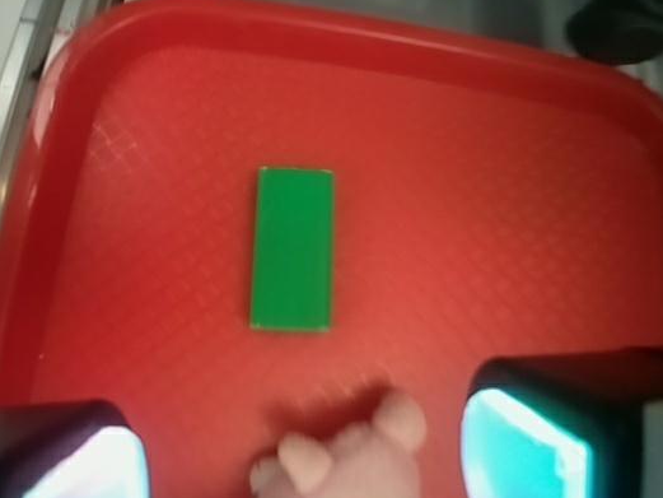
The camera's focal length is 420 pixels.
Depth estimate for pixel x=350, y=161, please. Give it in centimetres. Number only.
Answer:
17.7
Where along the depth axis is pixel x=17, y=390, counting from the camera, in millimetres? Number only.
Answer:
138
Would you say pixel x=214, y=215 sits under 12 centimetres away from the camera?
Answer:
No
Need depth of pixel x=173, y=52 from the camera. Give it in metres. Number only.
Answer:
0.176
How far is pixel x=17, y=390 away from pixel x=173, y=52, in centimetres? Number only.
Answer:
14.9
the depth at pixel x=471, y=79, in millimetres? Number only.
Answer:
188
